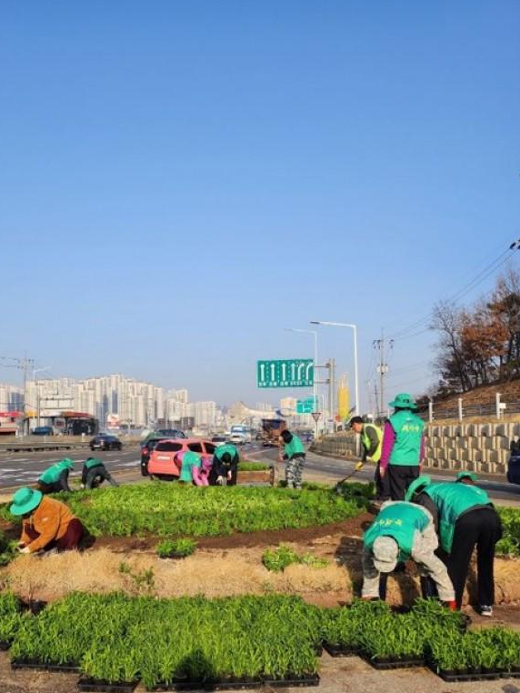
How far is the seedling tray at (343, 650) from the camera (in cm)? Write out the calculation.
Opposite edges: (322, 649), (359, 653)
True size ≈ 28.8 cm
Apparent size = √((359 − 322)² + (653 − 649)²) = 37 px
Focal length ≈ 760 px
Depth = focal length × true size ÷ apparent size = 760 × 28.8 ÷ 37 = 591.6 cm
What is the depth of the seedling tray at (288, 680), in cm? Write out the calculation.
Opposite edges: (264, 684), (319, 679)
True size ≈ 38.0 cm
Apparent size = √((319 − 264)² + (684 − 679)²) = 55 px
Depth = focal length × true size ÷ apparent size = 760 × 38.0 ÷ 55 = 525.1 cm
